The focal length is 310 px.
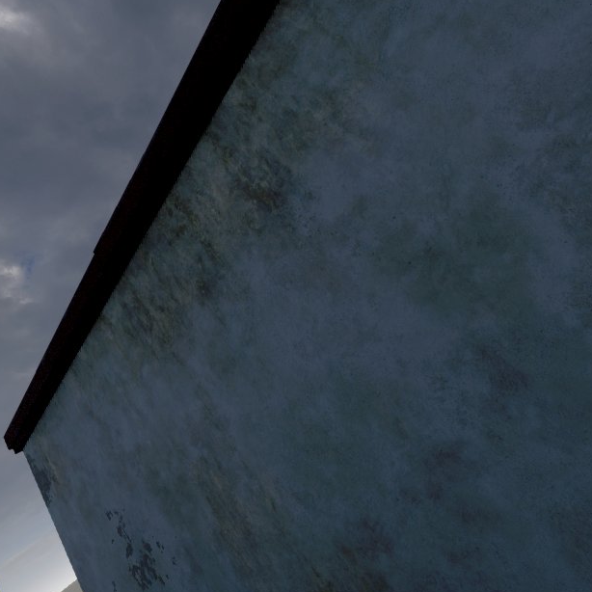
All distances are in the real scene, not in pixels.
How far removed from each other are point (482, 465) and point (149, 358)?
2.15 metres

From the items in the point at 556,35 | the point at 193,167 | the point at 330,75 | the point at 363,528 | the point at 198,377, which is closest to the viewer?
the point at 556,35

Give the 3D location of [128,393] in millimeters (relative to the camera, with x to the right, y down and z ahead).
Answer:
(-1345, 785, 2480)

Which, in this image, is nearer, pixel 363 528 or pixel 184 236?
pixel 363 528

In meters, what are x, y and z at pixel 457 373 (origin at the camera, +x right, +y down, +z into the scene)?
(0.68, 0.33, 1.31)

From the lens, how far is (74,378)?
9.45 ft

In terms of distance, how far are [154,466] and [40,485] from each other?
2.19 m

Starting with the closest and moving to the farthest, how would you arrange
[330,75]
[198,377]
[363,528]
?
1. [330,75]
2. [363,528]
3. [198,377]

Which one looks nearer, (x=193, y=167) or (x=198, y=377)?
(x=193, y=167)

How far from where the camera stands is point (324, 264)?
1563 mm

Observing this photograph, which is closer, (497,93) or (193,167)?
(497,93)

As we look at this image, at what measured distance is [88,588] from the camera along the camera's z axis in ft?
10.1

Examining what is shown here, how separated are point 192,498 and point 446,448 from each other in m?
1.82

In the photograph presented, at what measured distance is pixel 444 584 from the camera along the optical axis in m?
1.40

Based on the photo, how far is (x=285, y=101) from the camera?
1.59 metres

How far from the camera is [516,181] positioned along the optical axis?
3.79ft

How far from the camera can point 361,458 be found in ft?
5.09

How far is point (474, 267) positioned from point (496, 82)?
70 cm

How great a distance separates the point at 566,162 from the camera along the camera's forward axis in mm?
1084

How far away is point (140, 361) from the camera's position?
237cm

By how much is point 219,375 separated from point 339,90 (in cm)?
172

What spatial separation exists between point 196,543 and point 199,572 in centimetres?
22

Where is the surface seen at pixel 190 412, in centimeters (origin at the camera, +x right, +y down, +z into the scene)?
(-73, 81, 214)
